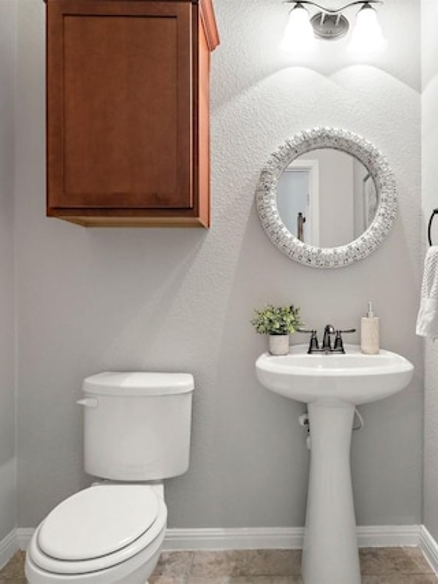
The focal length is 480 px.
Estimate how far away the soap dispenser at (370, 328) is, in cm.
193.3
